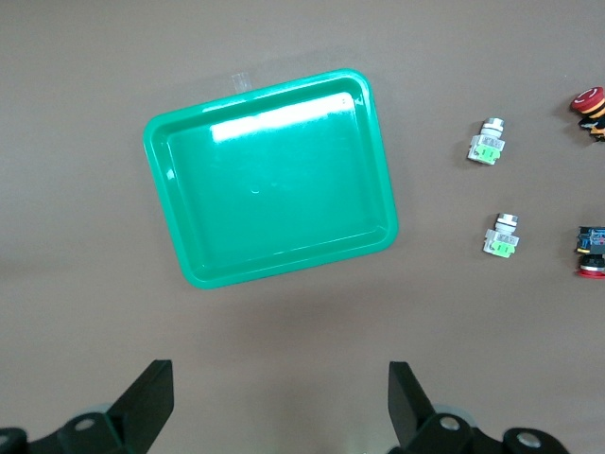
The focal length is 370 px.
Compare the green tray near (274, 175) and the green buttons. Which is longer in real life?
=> green tray
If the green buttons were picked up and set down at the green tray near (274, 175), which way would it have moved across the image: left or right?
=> left
